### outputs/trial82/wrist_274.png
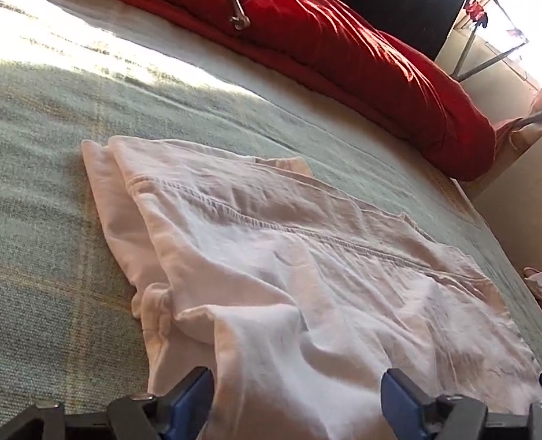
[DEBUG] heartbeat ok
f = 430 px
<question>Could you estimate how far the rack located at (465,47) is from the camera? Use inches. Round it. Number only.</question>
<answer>92</answer>
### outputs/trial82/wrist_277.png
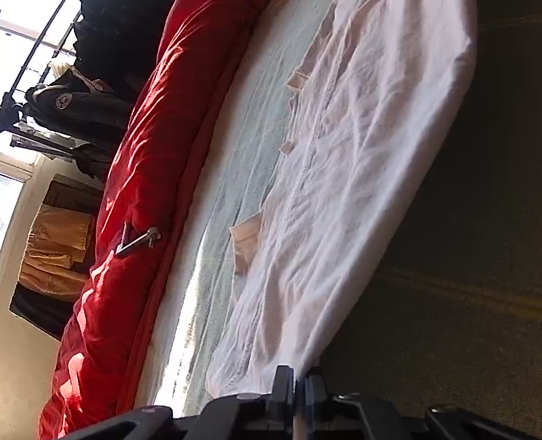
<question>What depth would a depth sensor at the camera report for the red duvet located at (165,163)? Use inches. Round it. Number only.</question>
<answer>28</answer>
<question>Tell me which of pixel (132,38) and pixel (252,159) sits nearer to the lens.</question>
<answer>pixel (252,159)</answer>
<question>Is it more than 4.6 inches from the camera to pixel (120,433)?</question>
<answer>No.</answer>
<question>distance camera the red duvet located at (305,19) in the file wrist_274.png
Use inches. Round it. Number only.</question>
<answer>26</answer>
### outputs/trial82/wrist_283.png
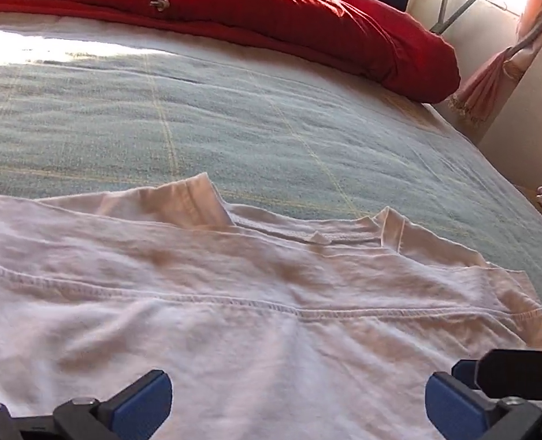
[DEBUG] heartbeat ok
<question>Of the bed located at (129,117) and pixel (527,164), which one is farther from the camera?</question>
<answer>pixel (527,164)</answer>
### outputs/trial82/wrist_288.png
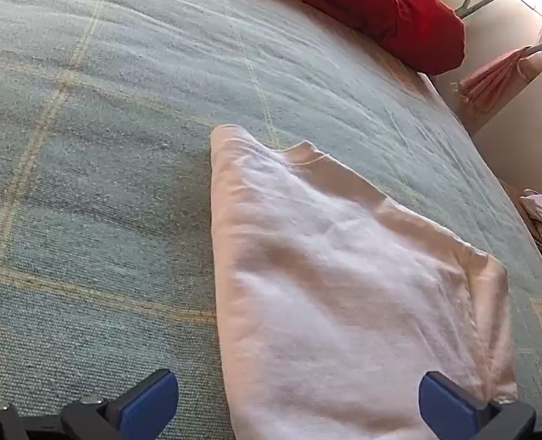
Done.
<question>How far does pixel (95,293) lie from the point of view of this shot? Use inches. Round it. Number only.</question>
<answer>7</answer>
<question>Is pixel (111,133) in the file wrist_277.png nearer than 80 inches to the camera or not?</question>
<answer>Yes.</answer>
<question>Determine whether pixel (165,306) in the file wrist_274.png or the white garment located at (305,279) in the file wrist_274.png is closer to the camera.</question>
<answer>pixel (165,306) in the file wrist_274.png</answer>
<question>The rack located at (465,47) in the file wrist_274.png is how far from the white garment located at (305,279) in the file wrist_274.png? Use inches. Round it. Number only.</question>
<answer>105</answer>
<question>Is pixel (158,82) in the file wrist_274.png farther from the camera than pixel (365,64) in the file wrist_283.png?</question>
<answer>No.</answer>
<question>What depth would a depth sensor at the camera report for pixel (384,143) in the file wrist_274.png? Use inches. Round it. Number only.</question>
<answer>30</answer>
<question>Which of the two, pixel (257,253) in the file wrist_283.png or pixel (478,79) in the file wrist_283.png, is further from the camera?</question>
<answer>pixel (478,79) in the file wrist_283.png</answer>
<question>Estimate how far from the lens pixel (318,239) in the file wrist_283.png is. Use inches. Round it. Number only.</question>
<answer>13</answer>
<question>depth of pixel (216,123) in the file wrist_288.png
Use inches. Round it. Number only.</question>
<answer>12</answer>
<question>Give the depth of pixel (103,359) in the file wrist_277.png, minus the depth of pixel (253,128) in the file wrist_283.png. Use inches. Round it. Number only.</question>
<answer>7</answer>
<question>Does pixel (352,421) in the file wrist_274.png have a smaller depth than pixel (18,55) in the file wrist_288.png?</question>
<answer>Yes.</answer>
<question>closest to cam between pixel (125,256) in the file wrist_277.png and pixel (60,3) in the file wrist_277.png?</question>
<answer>pixel (125,256) in the file wrist_277.png</answer>
